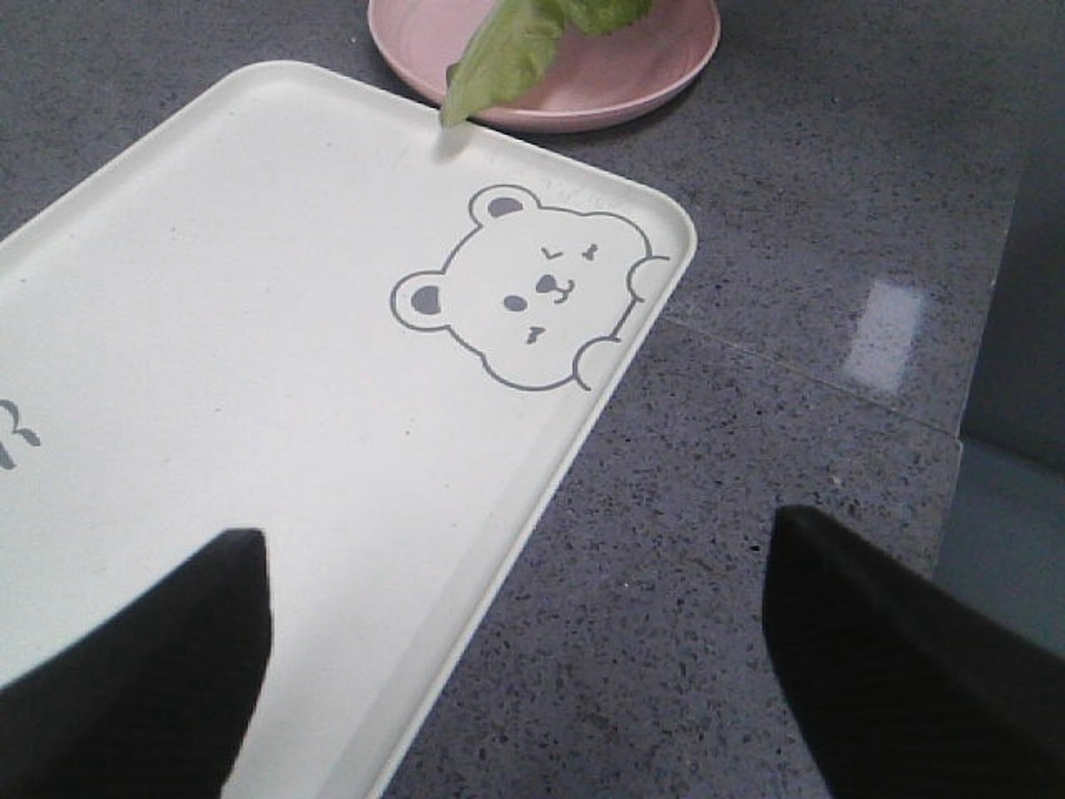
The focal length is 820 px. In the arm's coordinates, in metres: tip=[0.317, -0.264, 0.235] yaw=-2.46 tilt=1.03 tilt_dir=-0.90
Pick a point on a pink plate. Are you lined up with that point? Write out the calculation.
Pink plate: at (604, 82)
Spot straight below the gripper: (488, 790)
Offset right in the picture ≈ 0.059 m
Offset up in the picture ≈ 0.357 m
Picture right, in the arm's axes = (cos(yaw), sin(yaw)) = (cos(-2.46), sin(-2.46)) = (-0.777, -0.630)
Picture up, in the arm's axes = (-sin(yaw), cos(yaw)) = (0.630, -0.777)
Move = offset right · picture right + offset up · picture up = 0.059 · (-0.777, -0.630) + 0.357 · (0.630, -0.777) = (0.179, -0.315) m
Goal = tip + move = (0.317, -0.264) + (0.179, -0.315) = (0.496, -0.579) m
Distance to move = √(0.179² + (-0.315)²) = 0.362 m
Lined up (within 0.02 m)? 0.362 ≥ 0.02, so no
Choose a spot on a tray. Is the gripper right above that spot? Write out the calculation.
Tray: at (338, 325)
Spot straight below the gripper: (488, 790)
Offset right in the picture ≈ -0.068 m
Offset up in the picture ≈ 0.180 m
Picture right, in the arm's axes = (cos(yaw), sin(yaw)) = (cos(-2.46), sin(-2.46)) = (-0.777, -0.630)
Picture up, in the arm's axes = (-sin(yaw), cos(yaw)) = (0.630, -0.777)
Move = offset right · picture right + offset up · picture up = -0.068 · (-0.777, -0.630) + 0.180 · (0.630, -0.777) = (0.166, -0.097) m
Goal = tip + move = (0.317, -0.264) + (0.166, -0.097) = (0.483, -0.361) m
Distance to move = √(0.166² + (-0.097)²) = 0.192 m
Lined up (within 0.02 m)? 0.192 ≥ 0.02, so no
